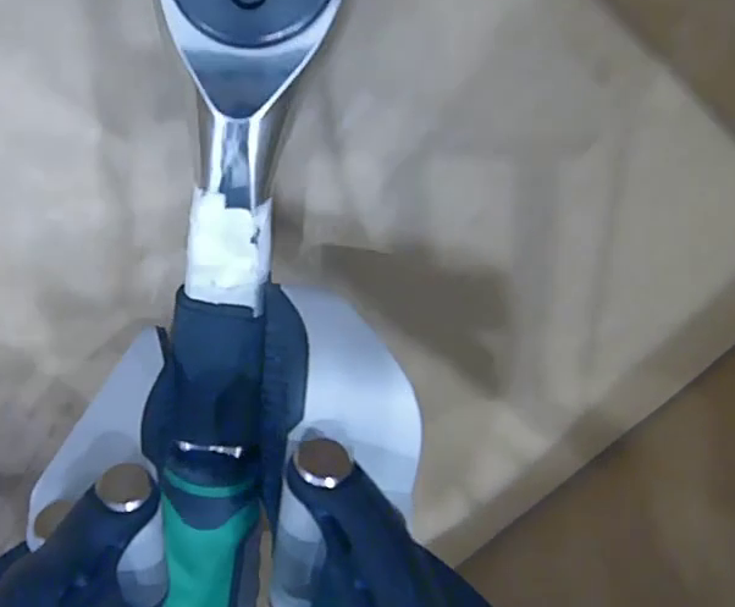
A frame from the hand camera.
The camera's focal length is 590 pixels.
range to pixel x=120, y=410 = 3.9 in.
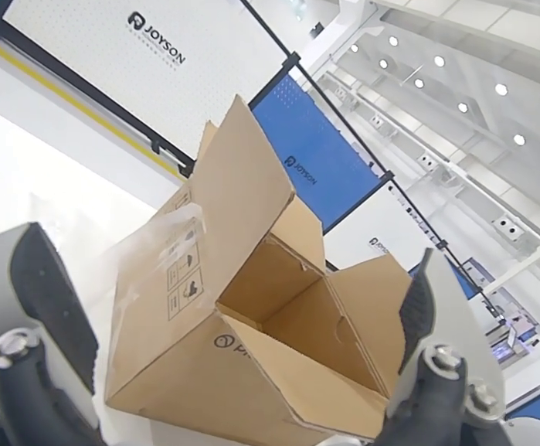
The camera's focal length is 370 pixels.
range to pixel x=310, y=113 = 108.7 in.
